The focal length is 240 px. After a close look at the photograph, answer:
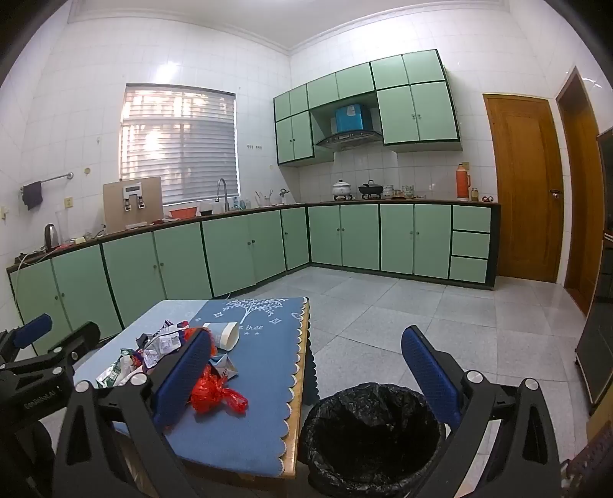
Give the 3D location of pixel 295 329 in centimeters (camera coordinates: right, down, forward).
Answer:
(-2.8, 16.9, 56.9)

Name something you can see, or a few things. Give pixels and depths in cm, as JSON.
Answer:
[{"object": "black liner", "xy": [374, 429], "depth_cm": 49.9}, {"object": "red bag", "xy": [215, 393], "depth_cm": 30.3}, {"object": "grey tiled floor", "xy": [421, 306], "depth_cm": 164.9}, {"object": "table", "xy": [299, 401], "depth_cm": 34.5}, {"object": "paper cup", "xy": [224, 335], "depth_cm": 47.7}]

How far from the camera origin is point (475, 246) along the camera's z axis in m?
1.693

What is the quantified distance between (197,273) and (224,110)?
204.3cm

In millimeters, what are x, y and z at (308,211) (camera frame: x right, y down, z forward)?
(14, -608, 2835)

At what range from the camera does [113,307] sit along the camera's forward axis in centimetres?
128.8

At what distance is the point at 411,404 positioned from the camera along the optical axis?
50.3cm

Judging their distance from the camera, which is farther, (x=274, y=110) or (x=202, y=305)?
(x=274, y=110)

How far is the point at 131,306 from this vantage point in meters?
1.409

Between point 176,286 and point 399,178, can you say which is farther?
point 399,178

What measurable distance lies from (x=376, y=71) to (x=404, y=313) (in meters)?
2.477

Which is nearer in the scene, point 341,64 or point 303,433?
point 303,433

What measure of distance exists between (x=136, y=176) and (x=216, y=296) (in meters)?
1.446

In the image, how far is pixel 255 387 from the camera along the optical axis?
0.367 metres

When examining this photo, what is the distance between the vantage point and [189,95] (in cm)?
194.4

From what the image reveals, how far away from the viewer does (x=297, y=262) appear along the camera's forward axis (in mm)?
2818

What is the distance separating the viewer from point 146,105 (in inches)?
63.23

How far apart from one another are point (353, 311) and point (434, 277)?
3.146 ft
